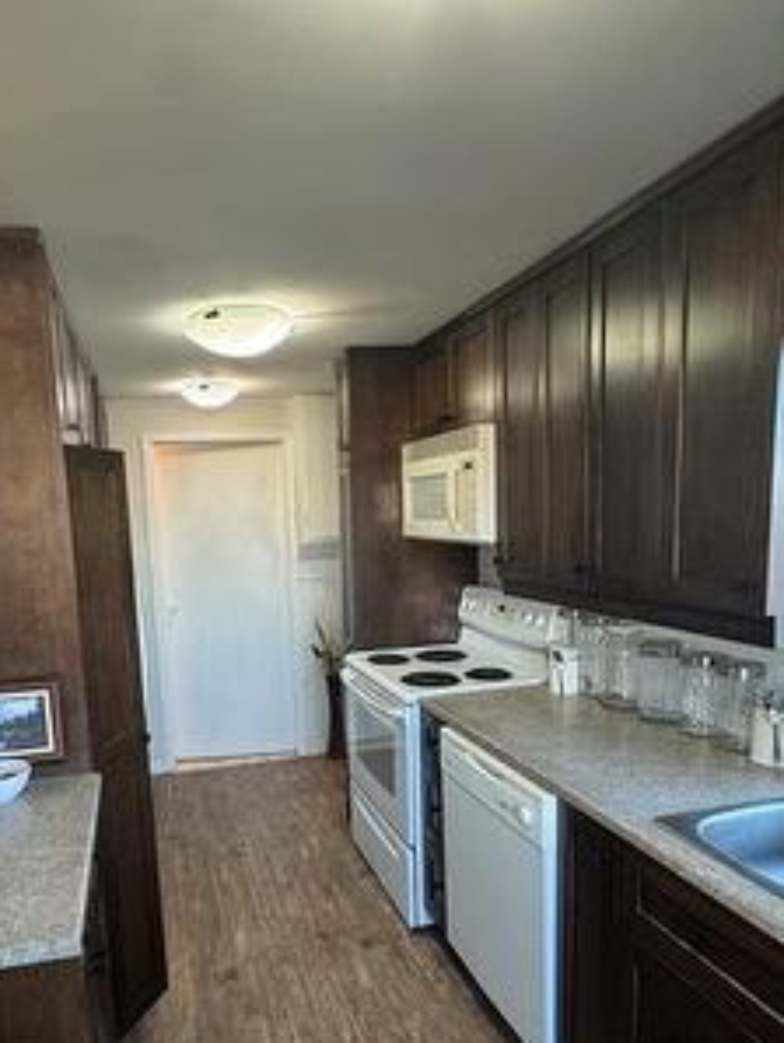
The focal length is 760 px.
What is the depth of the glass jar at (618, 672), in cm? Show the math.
Opposite edges: (621, 625), (618, 708)
True size ≈ 28.1 cm
Apparent size = √((621 - 618)² + (708 - 625)²) = 83 px
Distance from the camera = focal length · true size / apparent size = 760 · 28.1 / 83 = 257.3 cm
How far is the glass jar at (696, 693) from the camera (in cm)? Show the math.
Opposite edges: (699, 651), (696, 735)
True size ≈ 24.5 cm
Apparent size = √((699 - 696)² + (735 - 651)²) = 84 px
Distance from the camera = focal length · true size / apparent size = 760 · 24.5 / 84 = 221.7 cm
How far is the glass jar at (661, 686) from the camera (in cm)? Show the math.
Opposite edges: (660, 638), (658, 722)
True size ≈ 26.1 cm
Apparent size = √((660 - 658)² + (722 - 638)²) = 84 px
Distance from the camera = focal length · true size / apparent size = 760 · 26.1 / 84 = 236.1 cm
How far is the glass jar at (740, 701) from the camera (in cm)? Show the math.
Opposite edges: (749, 660), (736, 749)
True size ≈ 24.9 cm
Apparent size = √((749 - 736)² + (749 - 660)²) = 90 px
Distance from the camera = focal length · true size / apparent size = 760 · 24.9 / 90 = 210.3 cm
